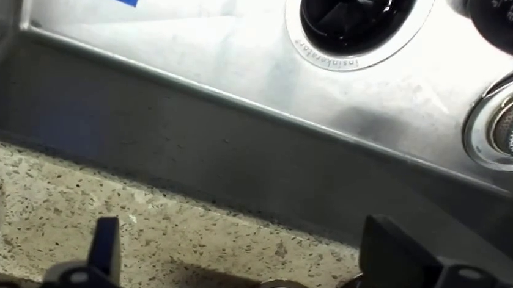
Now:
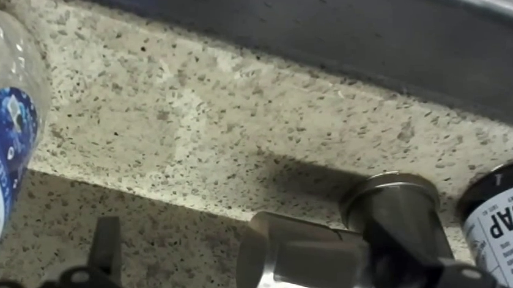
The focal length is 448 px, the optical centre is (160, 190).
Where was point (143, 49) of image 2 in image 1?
[78, 185]
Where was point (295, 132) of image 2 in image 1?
[198, 247]
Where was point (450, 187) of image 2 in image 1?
out of view
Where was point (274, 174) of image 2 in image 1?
[186, 277]
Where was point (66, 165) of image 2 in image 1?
[15, 266]
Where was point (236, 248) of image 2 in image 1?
out of view
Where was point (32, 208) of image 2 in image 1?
out of view
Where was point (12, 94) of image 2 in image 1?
out of view
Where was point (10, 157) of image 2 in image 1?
out of view
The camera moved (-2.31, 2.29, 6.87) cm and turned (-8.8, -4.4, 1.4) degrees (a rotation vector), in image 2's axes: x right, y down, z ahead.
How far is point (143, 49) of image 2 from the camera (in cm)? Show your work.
In image 1: (78, 185)
Lens distortion: small
Corrected for the turn = (78, 185) rotated by (8.8, 4.4, -1.4) degrees = (111, 118)
Shift in y = 118 − 49 = 69 px
Pixels from centre = 118 − 190 = -72 px
Depth = (focal length × move down − pixels from centre × move ahead) / shift = (448 × 2.29 − (-72) × 6.87) / 69 = (1025.92 − (-494.64)) / 69 = 1520.56 / 69 = 22.0 cm
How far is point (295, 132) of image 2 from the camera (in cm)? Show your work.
In image 1: (198, 247)
Lens distortion: small
Corrected for the turn = (198, 247) rotated by (8.8, 4.4, -1.4) degrees = (233, 177)
Shift in x = 233 − 295 = -62 px
Pixels from centre = 233 − 160 = 73 px
Depth = (focal length × move right − pixels from centre × move ahead) / shift = (448 × (-2.31) − 73 × 6.87) / (-62) = (-1034.88 − 501.51) / (-62) = -1536.39 / (-62) = 24.8 cm
